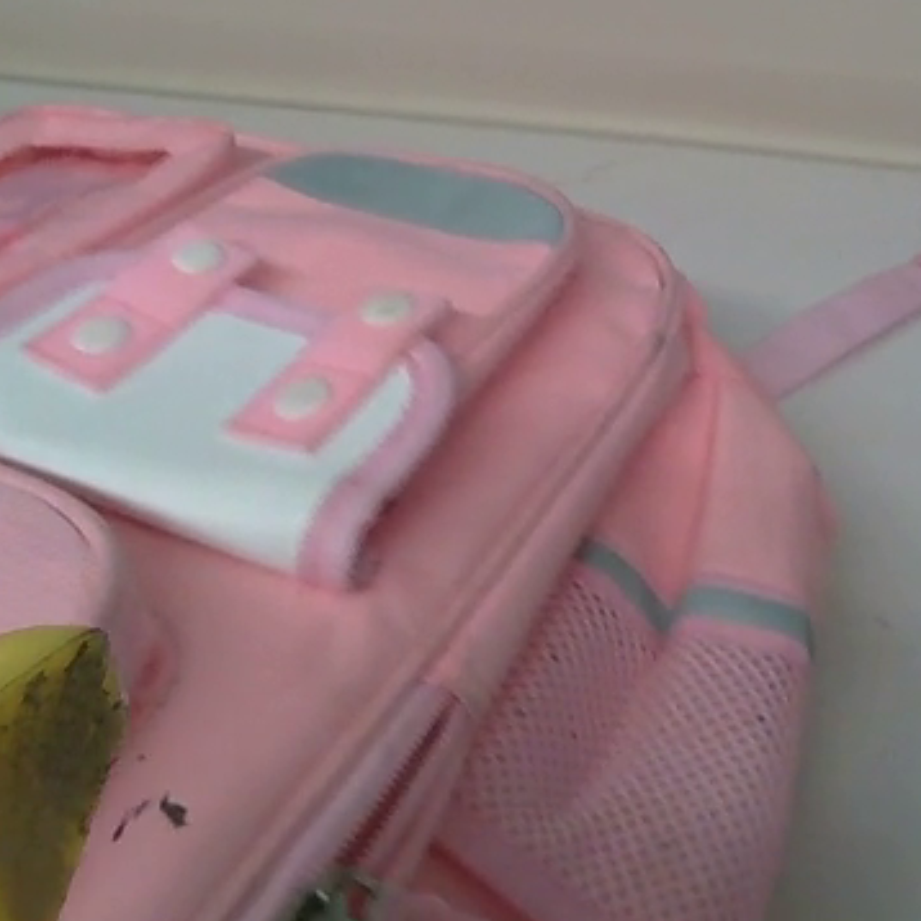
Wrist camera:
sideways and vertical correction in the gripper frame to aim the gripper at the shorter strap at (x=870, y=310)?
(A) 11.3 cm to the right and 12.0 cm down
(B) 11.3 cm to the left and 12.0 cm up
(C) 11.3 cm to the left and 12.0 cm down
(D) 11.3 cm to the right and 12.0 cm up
(A) 11.3 cm to the right and 12.0 cm down
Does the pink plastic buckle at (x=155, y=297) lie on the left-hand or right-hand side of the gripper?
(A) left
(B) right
(A) left
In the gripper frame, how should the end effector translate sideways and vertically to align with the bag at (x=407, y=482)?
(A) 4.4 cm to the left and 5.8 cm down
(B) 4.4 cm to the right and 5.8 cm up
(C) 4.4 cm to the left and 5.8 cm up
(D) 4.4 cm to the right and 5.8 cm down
(A) 4.4 cm to the left and 5.8 cm down
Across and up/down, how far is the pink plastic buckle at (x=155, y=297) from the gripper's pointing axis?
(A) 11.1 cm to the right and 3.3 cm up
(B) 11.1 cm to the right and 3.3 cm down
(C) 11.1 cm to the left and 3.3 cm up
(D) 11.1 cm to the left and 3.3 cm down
(D) 11.1 cm to the left and 3.3 cm down
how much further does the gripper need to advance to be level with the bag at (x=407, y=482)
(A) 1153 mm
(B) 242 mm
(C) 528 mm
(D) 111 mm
(D) 111 mm
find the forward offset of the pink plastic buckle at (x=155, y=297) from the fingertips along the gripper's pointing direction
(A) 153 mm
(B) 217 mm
(A) 153 mm
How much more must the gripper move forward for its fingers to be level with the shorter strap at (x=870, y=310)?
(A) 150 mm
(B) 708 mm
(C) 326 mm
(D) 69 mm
(C) 326 mm
